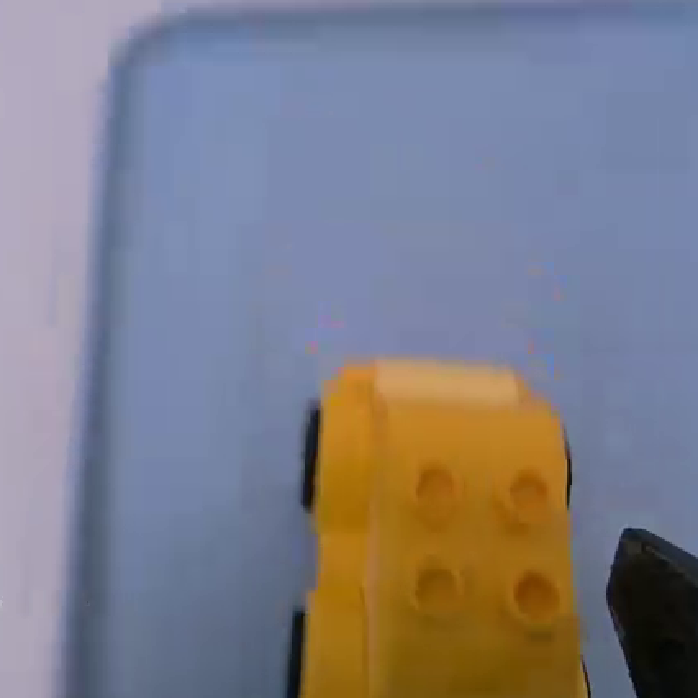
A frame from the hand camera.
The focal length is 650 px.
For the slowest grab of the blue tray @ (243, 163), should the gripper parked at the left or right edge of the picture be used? Right
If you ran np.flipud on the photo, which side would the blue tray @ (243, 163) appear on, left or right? Left
